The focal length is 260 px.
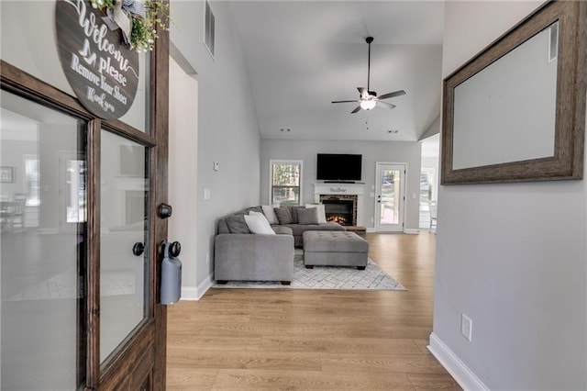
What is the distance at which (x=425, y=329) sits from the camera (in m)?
2.26

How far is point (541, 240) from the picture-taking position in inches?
45.2

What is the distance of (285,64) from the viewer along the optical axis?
514 cm

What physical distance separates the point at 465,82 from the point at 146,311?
211 centimetres

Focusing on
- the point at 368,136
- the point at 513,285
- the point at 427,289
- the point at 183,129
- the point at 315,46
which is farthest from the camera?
the point at 368,136

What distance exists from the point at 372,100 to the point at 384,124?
293 centimetres

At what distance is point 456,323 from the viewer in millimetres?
1721

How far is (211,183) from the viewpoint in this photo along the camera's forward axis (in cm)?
318

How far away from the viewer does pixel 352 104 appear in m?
6.19

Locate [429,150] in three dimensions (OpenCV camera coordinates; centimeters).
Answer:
(480, -157, 929)

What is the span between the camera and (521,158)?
1.26 metres

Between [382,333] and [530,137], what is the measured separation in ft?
5.72

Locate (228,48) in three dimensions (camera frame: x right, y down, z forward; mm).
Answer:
(-946, -2153, 3857)

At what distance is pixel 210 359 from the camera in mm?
1831

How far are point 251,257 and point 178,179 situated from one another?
1.22 m

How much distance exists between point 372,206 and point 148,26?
7553 mm

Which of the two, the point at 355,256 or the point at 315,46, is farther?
the point at 315,46

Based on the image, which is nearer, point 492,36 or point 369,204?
point 492,36

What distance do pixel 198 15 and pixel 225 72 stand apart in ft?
3.50

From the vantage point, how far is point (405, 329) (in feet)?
7.42

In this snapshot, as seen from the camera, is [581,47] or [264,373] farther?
[264,373]

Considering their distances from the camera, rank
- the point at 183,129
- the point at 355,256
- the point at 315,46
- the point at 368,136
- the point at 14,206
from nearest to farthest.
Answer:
the point at 14,206
the point at 183,129
the point at 355,256
the point at 315,46
the point at 368,136

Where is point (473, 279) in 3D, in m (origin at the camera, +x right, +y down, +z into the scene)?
(1.07, 0.50, 1.56)
